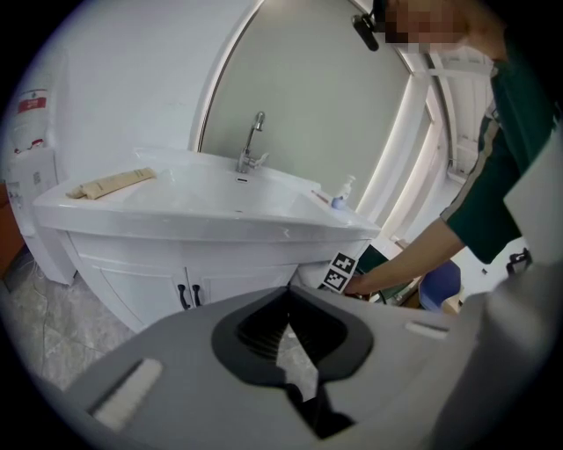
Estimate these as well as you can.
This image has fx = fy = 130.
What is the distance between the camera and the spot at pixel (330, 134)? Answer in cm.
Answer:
82cm
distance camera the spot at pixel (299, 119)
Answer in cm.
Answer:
69cm
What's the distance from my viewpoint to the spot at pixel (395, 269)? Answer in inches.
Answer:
10in
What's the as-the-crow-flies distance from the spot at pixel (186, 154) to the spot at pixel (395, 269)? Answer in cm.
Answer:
83cm
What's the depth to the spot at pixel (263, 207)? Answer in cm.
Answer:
61cm
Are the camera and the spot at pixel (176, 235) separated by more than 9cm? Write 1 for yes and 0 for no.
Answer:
1
